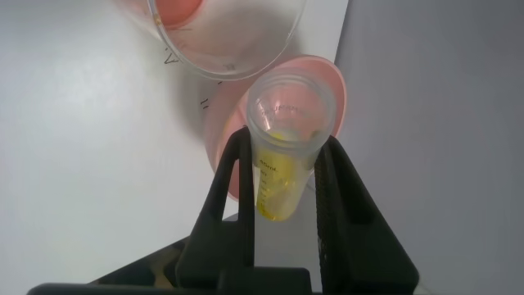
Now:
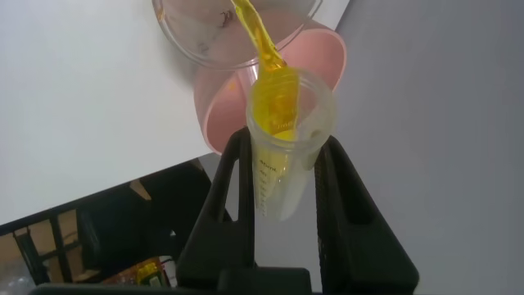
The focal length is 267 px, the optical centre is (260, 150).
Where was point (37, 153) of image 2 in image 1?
[56, 224]
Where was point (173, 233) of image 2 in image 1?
out of view
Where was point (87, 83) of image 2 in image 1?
[105, 144]
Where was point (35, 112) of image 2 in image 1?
[57, 178]
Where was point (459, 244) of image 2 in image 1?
out of view
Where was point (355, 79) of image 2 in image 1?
[361, 113]
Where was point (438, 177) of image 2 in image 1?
[482, 190]
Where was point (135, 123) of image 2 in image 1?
[152, 185]
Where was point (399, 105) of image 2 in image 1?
[412, 126]
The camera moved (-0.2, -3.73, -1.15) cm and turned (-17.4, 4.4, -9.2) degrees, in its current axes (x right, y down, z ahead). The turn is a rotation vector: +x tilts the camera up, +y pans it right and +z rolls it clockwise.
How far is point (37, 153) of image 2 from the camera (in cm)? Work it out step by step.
In image 1: (56, 224)
Lens distortion: small
Corrected for the turn = (56, 224) rotated by (17.4, -4.4, 9.2) degrees = (23, 107)
Shift in y = 107 - 153 = -46 px
Pixels from centre = 107 - 150 = -43 px
Depth = (focal length * move down - pixels from centre * move ahead) / shift = (267 * (-3.73) - (-43) * (-1.15)) / (-46) = (-995.91 - 49.45) / (-46) = -1045.36 / (-46) = 22.7 cm
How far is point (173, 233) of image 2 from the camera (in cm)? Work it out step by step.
In image 1: out of view, so can't triangulate
Estimated depth ~ 86.9 cm
